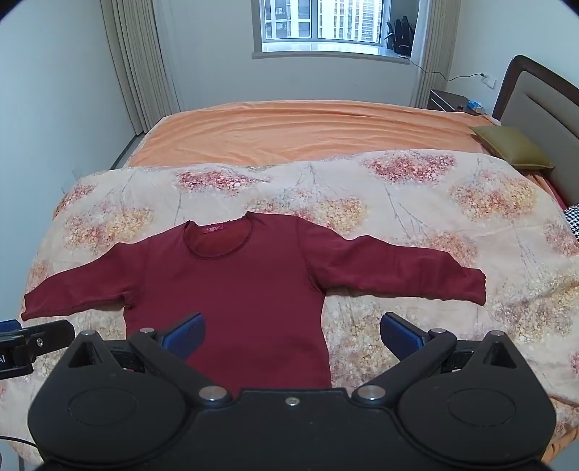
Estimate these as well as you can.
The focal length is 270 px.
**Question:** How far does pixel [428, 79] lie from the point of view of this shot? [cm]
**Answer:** 203

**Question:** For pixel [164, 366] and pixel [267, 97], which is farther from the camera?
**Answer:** pixel [267, 97]

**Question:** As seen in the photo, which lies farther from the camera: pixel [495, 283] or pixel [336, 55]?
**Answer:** pixel [336, 55]

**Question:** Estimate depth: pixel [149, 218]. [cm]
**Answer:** 64

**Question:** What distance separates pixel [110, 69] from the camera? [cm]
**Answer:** 169

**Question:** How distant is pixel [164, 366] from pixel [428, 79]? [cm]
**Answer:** 294

